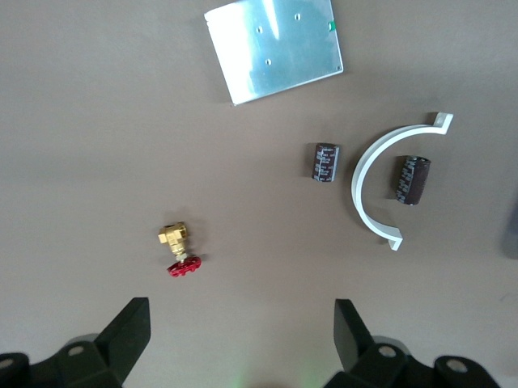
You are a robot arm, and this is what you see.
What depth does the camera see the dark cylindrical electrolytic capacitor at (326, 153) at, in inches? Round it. Roughly 16 in from the viewpoint.
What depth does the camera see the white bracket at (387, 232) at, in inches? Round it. Roughly 18 in from the viewpoint.
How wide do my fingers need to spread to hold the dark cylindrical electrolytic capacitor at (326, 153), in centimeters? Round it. About 3 cm, judging by the image.
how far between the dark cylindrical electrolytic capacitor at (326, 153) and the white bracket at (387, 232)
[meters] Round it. approx 0.15 m
